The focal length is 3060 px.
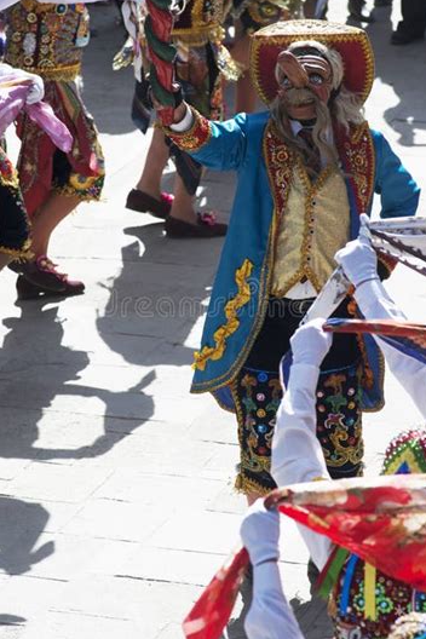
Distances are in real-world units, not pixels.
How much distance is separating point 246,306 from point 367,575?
2906mm

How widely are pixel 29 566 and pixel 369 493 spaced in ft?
13.9

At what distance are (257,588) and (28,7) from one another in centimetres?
753

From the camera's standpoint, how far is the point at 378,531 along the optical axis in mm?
5801

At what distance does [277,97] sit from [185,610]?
159 cm

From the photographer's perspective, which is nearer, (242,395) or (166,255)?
(242,395)

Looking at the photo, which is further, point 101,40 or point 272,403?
point 101,40

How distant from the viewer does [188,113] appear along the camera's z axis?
8997 millimetres

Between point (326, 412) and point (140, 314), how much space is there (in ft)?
14.0

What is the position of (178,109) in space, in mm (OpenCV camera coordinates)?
(-101, -614, 8960)

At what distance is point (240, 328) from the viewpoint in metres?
9.24

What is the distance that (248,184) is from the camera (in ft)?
30.0

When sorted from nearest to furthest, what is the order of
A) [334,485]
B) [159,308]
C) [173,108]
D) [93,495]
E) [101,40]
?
[334,485], [173,108], [93,495], [159,308], [101,40]

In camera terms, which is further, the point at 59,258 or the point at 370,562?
the point at 59,258

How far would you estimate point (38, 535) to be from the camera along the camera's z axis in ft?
33.5

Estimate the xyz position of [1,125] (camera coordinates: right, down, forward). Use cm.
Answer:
(-73, -67, 1057)

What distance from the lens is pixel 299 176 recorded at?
9101 millimetres

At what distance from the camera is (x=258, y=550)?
566 centimetres

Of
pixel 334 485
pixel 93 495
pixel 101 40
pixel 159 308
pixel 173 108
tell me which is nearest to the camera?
pixel 334 485

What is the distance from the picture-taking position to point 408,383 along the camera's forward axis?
24.5 ft

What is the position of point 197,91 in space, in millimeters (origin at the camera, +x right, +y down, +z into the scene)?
(-71, -1073, 14407)

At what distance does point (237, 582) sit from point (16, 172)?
6821 millimetres

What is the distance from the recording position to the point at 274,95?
9.31m
